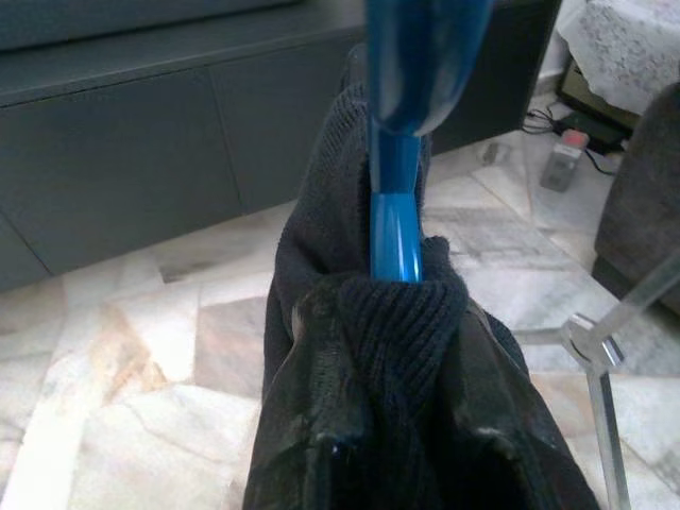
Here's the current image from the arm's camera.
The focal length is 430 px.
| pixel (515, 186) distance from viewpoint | 1295mm |
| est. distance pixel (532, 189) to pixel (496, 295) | 455mm |
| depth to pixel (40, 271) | 772mm |
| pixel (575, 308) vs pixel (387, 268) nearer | pixel (387, 268) |
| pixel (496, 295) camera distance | 1007mm |
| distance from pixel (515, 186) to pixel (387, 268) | 1339mm |
